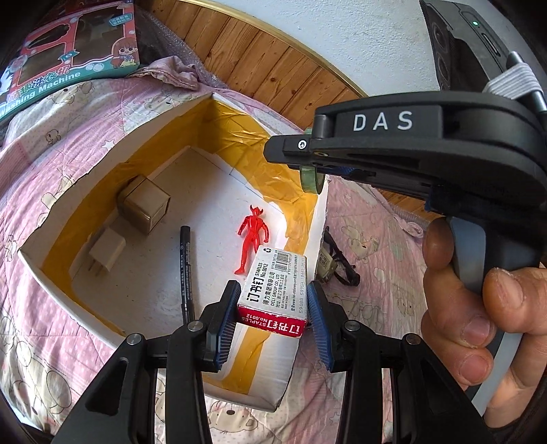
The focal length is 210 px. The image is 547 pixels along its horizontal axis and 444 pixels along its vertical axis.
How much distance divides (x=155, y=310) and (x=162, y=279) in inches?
1.57

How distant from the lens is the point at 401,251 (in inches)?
25.65

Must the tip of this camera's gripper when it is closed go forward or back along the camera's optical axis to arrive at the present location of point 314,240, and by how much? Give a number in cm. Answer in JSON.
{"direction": "forward", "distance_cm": 9.8}

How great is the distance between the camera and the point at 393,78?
37.9cm

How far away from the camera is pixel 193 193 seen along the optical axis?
30.0 cm

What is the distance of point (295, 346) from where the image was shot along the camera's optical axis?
0.489 feet

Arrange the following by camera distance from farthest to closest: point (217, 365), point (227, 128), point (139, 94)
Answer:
1. point (139, 94)
2. point (227, 128)
3. point (217, 365)

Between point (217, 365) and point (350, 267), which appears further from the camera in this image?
point (350, 267)

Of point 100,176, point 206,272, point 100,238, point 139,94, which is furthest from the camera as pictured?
point 139,94

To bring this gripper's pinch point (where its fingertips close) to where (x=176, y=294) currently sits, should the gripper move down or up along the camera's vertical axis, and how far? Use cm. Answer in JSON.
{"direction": "down", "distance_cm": 4.2}

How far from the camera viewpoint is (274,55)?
15.59 inches

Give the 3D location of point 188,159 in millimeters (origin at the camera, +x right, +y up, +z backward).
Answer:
(-143, 121, -320)

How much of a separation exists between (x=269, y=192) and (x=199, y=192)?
0.397 feet

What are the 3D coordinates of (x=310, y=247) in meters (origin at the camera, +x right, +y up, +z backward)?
(0.041, -0.017, -0.229)

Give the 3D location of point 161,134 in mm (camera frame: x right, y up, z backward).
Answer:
(-136, 117, -208)

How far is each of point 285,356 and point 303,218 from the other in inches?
7.67

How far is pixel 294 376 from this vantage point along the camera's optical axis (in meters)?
0.254

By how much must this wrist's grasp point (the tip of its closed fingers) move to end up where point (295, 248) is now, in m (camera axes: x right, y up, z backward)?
(0.028, 0.013, -0.134)

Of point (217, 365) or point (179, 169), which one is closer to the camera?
point (217, 365)

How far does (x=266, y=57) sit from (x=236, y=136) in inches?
12.84

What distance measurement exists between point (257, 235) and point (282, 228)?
0.059 meters

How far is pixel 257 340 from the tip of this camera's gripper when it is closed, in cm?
10.8

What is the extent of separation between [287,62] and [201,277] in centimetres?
53.3

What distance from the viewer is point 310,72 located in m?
0.425

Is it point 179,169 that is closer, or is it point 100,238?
point 100,238

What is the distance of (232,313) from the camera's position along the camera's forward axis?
0.311 feet

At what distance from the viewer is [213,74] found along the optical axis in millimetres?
449
